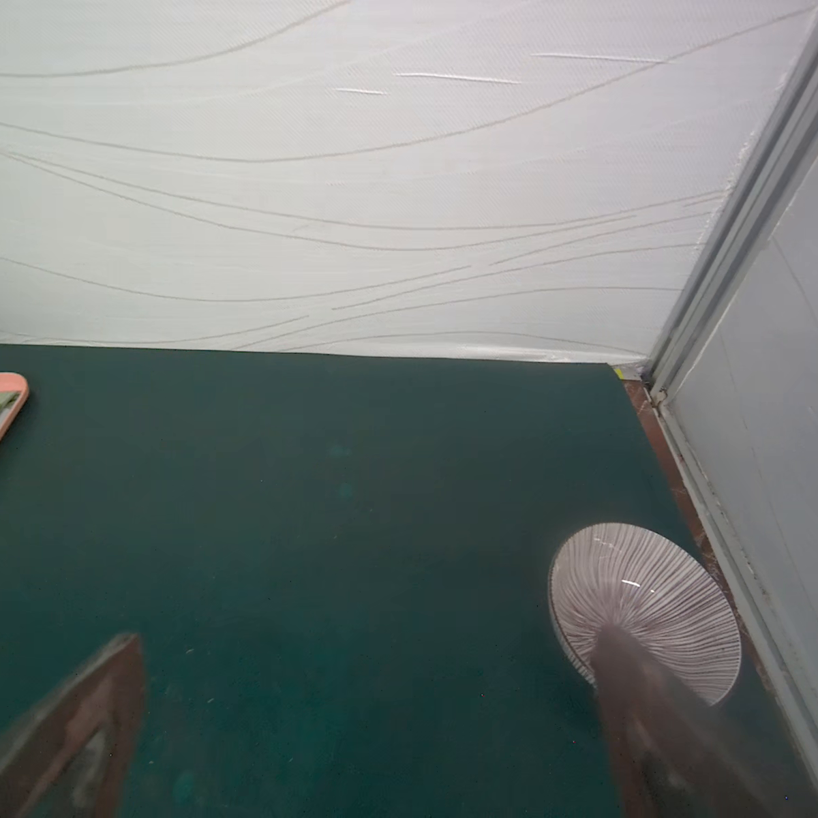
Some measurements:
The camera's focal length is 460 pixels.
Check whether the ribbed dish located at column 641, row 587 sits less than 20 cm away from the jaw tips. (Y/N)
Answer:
N
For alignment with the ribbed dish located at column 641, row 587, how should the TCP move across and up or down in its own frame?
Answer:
right: 20.8 cm; down: 17.9 cm
